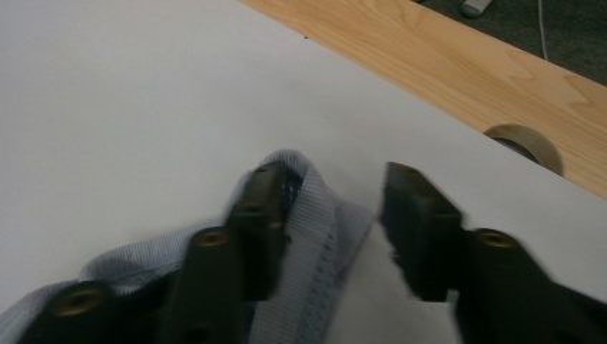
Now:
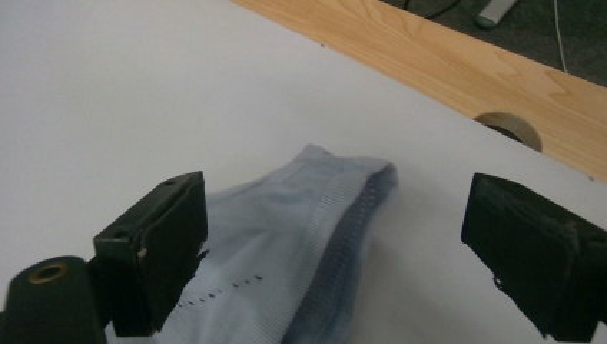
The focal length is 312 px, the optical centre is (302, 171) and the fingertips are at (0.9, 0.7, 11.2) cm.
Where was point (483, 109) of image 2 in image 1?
[495, 121]
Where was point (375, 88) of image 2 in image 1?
[371, 92]
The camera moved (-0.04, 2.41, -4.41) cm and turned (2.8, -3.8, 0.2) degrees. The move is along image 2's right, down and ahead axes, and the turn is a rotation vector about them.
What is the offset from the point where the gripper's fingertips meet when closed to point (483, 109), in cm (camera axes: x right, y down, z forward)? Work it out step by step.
Match in image 1: (495, 121)
Lens distortion: small
With the camera's turn undone = (495, 121) rotated by (-2.8, 3.8, -0.2) degrees = (523, 134)
Parallax in x = 523 - 483 = 40 px
Pixels from centre = 523 - 302 = 221 px
Depth = (focal length * move right - pixels from centre * move ahead) / parallax = (312 * (-0.04) - 221 * (-4.41)) / 40 = (-12.48 - (-974.61)) / 40 = 962.13 / 40 = 24.1 cm
Right of the camera = (x - centre x) * depth / focal length = (483 - 302) * 24.1 / 312 = 14.0 cm
Down from the camera = (y - centre y) * depth / focal length = (109 - 171) * 24.1 / 312 = -4.8 cm
From the fingertips = (right, down, depth) - fingertips = (14.0, -4.8, 24.1) - (0.9, 0.7, 11.2) = (13.1, -5.5, 12.9) cm
Between the fingers? no
